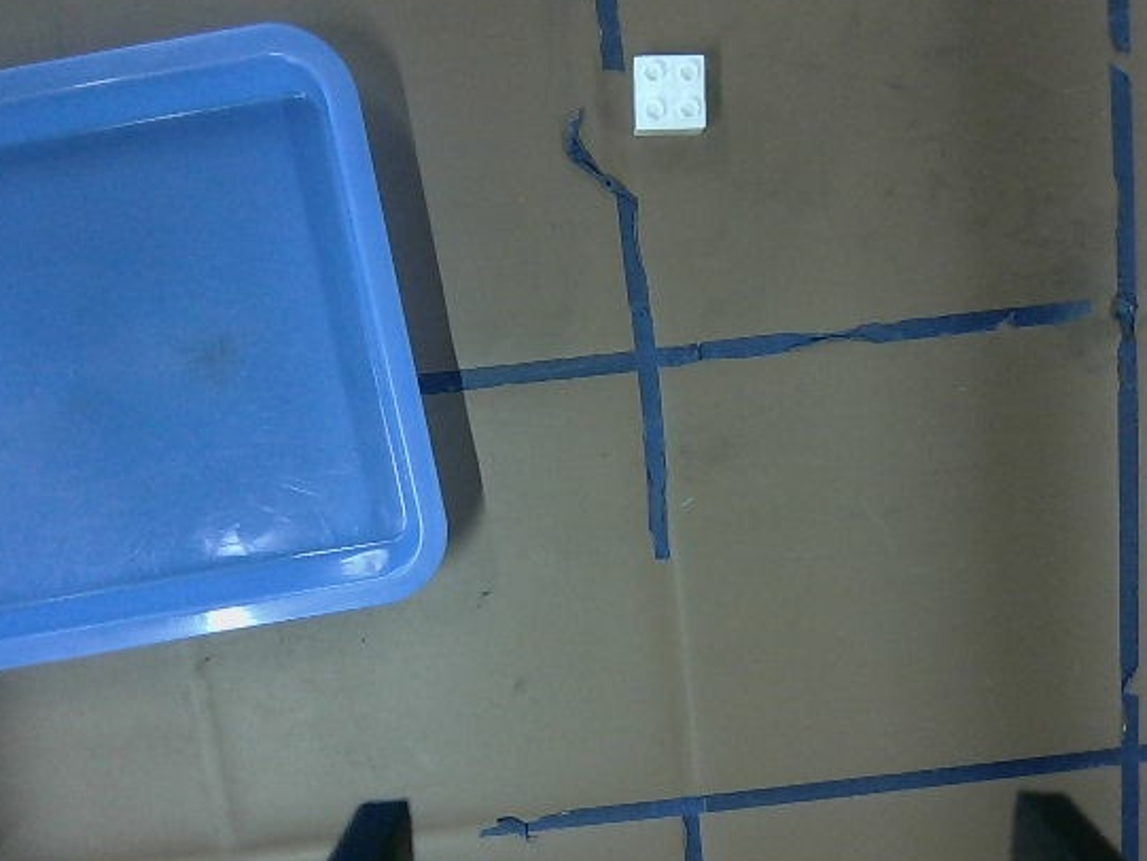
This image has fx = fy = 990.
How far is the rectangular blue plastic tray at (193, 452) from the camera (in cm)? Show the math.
True size: about 26.2 cm
Opposite edges: (103, 54), (204, 631)
Size in the image = sqrt((204 - 103)^2 + (631 - 54)^2) = 586 px
Depth = focal length * true size / size in the image = 990 * 26.2 / 586 = 44.3 cm
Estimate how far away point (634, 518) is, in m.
0.496
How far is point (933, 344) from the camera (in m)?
0.484
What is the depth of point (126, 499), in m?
0.488
